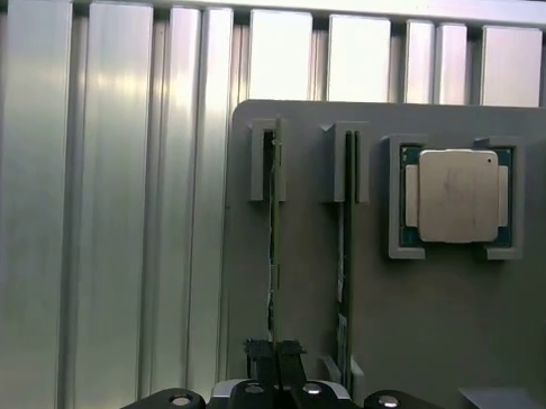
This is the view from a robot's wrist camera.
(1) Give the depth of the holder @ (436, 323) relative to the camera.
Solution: 21.8 cm or so.
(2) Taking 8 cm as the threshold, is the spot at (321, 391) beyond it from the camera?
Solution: Yes.
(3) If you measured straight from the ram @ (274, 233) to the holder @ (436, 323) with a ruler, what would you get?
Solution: Roughly 9.1 cm in a straight line.
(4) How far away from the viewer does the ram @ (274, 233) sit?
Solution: About 20.8 cm.
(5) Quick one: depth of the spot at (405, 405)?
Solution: 9.9 cm.
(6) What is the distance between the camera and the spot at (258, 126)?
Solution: 19.2 cm from the camera.
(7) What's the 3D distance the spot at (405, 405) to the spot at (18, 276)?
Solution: About 19.0 cm.
